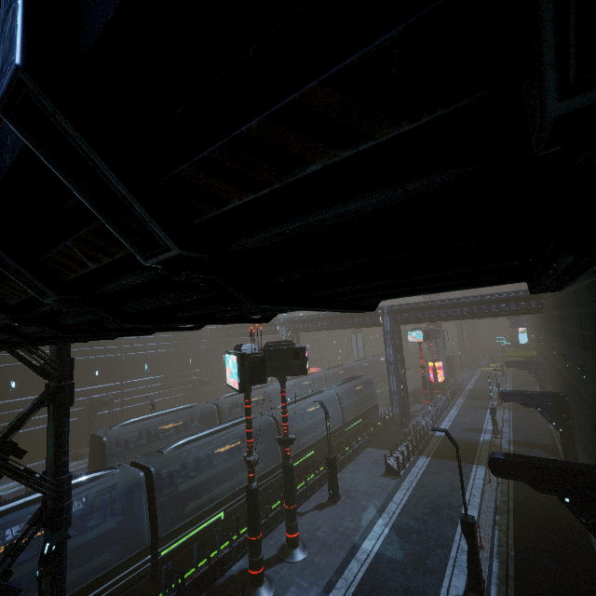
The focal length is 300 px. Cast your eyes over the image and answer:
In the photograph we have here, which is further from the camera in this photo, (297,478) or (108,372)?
(108,372)

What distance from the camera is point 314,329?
1415 inches

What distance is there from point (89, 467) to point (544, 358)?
41.1m

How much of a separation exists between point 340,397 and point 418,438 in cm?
726

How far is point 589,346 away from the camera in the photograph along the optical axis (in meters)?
11.2

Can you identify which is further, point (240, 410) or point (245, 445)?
point (240, 410)

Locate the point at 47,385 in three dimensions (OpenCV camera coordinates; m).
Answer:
(-7.02, 2.44, 8.34)

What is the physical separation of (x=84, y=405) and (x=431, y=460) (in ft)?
109

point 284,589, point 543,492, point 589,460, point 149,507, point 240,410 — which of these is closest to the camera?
point 543,492

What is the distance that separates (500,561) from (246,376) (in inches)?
513

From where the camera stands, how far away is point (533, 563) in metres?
12.1

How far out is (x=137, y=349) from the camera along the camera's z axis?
35812mm

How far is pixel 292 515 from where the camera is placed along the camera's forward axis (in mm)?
13703

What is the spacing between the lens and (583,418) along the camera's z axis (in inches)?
582

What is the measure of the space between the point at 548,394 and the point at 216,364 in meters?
38.8

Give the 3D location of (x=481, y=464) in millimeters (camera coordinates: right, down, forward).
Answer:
(12816, 11583, 20766)

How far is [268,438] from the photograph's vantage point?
62.6 ft

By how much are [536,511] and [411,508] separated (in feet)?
20.3

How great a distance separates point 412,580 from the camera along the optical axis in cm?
1170

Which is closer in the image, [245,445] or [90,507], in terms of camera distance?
[90,507]

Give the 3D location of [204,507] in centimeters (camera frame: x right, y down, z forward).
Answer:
(-441, 990, 1405)

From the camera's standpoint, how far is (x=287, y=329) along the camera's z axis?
131 feet

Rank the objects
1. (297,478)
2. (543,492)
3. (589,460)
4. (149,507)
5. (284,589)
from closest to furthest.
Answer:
(543,492)
(284,589)
(149,507)
(589,460)
(297,478)
